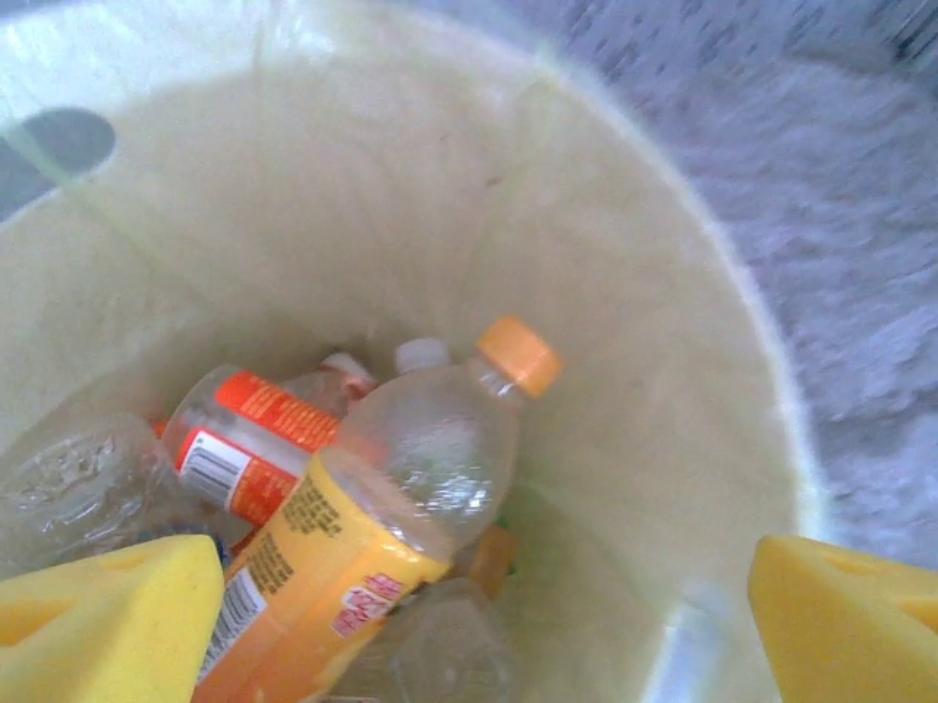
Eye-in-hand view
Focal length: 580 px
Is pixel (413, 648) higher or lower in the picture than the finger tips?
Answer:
lower
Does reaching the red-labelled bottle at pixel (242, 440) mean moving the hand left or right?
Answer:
left
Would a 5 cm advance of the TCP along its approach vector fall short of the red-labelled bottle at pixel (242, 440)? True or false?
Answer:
true
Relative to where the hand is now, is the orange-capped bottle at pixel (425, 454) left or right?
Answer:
left
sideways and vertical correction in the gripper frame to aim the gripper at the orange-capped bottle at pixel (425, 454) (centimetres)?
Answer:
left: 2 cm, then down: 4 cm
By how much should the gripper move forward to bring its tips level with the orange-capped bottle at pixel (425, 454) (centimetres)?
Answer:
approx. 9 cm
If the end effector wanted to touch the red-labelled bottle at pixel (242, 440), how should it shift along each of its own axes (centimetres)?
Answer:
left: 10 cm, then down: 6 cm, then forward: 13 cm
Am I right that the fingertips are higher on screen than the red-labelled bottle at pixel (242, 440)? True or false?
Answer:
false
